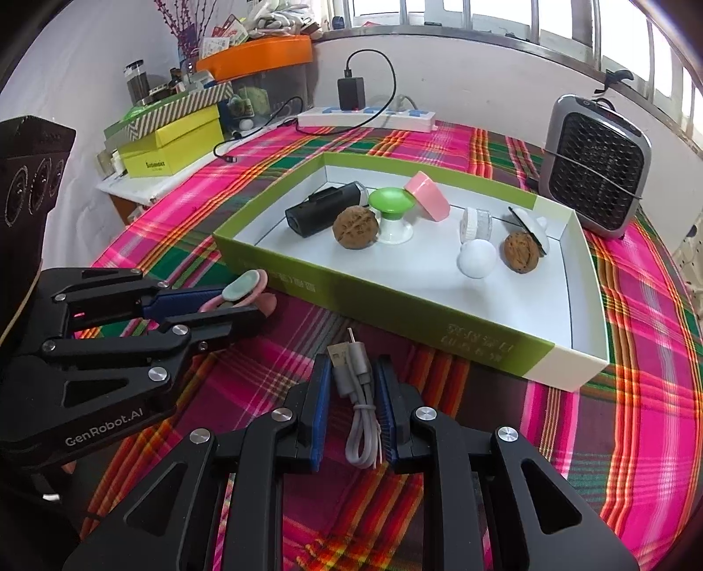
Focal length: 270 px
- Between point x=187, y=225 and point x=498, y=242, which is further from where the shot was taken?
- Point x=187, y=225 is deeper.
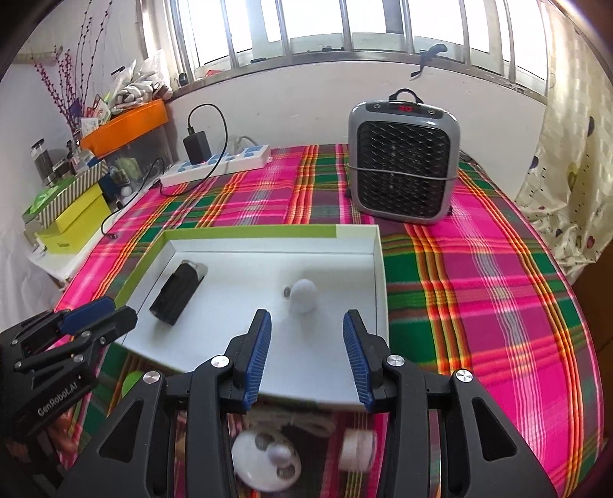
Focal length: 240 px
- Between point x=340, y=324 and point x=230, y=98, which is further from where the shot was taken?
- Point x=230, y=98 is deeper.
